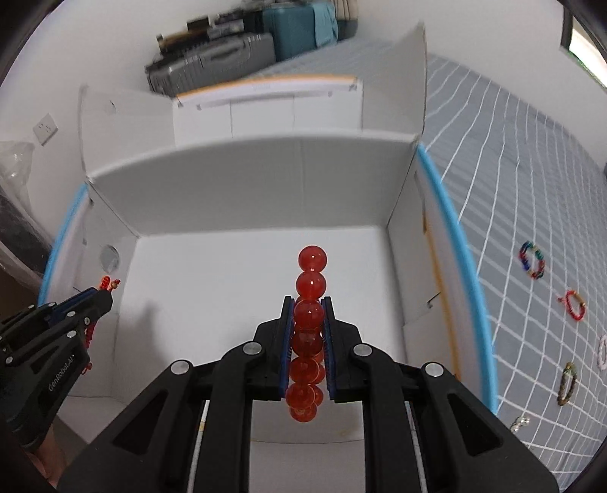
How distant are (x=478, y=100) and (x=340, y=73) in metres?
0.485

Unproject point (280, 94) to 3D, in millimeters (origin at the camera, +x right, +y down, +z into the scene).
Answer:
(-48, -254, 328)

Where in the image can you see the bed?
(512, 159)

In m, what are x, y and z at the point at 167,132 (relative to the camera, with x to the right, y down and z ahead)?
(-0.251, -0.204, 0.321)

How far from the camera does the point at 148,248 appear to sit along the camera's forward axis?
251mm

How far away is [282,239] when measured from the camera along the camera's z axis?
0.828 ft

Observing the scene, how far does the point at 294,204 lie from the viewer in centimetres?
22.5

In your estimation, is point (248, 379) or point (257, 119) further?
point (257, 119)

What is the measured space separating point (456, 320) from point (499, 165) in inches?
18.02

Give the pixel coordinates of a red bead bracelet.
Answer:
(310, 299)

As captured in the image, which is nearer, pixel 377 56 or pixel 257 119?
pixel 257 119

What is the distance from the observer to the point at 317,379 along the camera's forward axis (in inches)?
4.01

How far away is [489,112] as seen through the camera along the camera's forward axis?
1.621 ft

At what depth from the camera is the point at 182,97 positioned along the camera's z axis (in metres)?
0.318

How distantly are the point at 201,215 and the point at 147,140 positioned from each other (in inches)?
7.42

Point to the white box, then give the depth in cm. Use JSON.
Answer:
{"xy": [242, 182], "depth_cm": 19.7}

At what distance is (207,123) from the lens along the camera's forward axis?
0.342m

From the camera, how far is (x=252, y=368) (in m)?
0.069

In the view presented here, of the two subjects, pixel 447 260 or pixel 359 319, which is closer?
pixel 447 260

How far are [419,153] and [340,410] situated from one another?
0.221 metres
